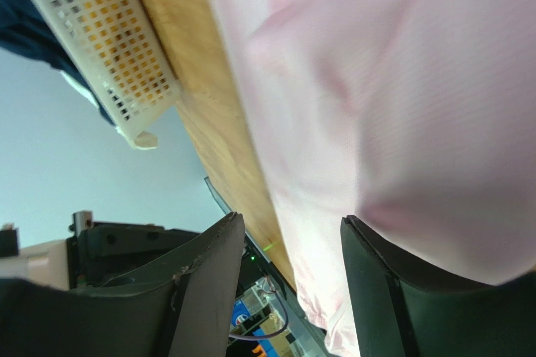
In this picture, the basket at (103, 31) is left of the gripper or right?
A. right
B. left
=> B.
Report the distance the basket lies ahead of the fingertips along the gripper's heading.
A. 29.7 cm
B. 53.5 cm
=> A.
